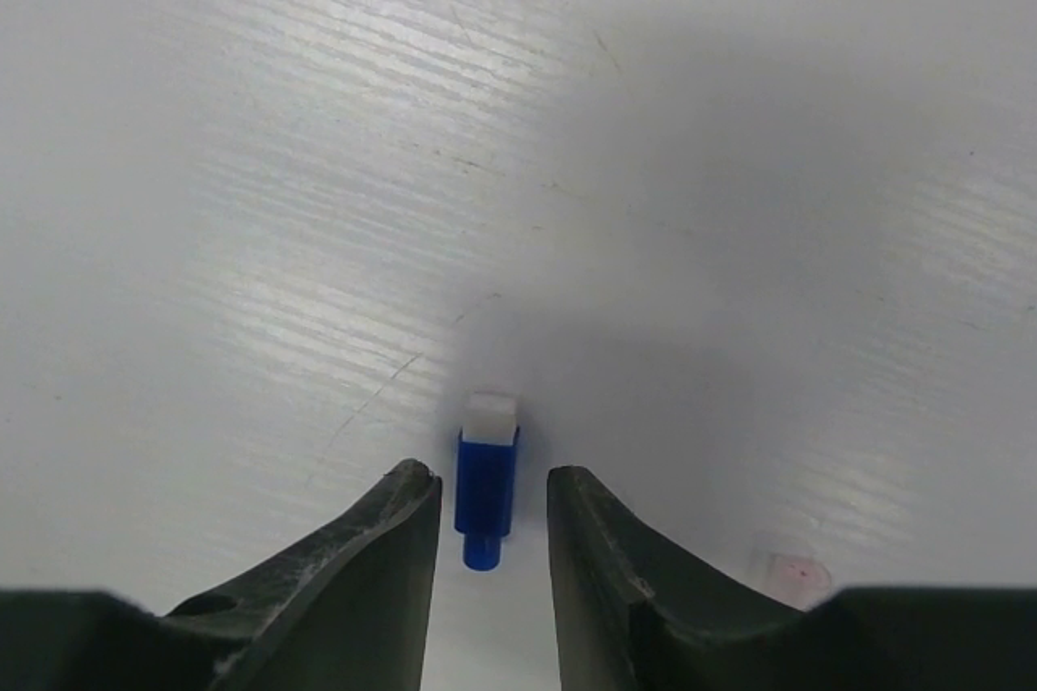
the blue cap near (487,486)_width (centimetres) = 1.3
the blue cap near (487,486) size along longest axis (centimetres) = 4.2
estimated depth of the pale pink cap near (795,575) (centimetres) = 16.4
